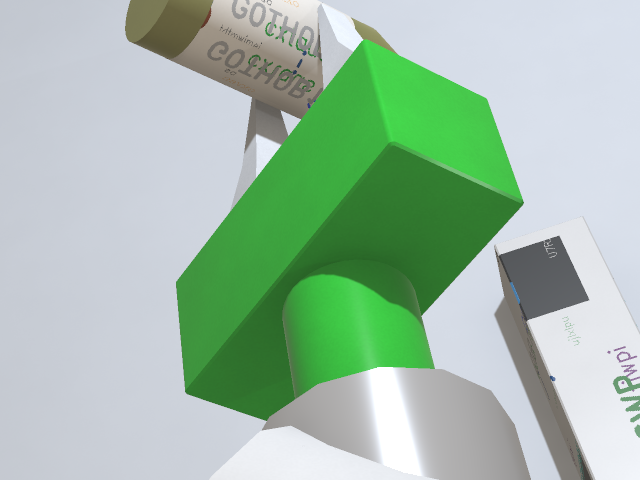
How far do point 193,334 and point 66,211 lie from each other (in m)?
0.354

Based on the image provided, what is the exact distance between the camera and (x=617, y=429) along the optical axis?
61.7 centimetres

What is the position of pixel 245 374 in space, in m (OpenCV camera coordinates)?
(-0.024, 0.043, 0.480)

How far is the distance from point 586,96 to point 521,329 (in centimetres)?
16.6

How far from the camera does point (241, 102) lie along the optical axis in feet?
2.809

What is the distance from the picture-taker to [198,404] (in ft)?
2.373

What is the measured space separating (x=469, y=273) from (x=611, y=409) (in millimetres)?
136

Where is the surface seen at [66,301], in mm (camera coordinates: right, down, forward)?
(-133, 32, 786)

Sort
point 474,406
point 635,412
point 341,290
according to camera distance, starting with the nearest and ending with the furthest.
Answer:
point 474,406 → point 341,290 → point 635,412

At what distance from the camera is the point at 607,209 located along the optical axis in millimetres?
746

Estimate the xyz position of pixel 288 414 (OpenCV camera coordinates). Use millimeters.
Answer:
(-8, 46, 395)

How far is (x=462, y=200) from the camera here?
442 millimetres

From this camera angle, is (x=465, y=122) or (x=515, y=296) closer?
(x=465, y=122)

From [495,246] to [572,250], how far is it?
3.6 centimetres

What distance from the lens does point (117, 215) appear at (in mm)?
819

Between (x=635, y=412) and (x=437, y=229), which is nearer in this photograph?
(x=437, y=229)

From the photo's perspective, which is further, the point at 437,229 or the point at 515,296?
the point at 515,296

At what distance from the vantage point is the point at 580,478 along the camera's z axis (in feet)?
2.134

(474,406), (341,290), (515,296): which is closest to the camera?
(474,406)

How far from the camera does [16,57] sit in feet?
3.044

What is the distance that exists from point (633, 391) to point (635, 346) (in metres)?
0.023

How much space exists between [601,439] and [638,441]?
0.015m

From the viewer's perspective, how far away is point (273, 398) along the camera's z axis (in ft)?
1.607
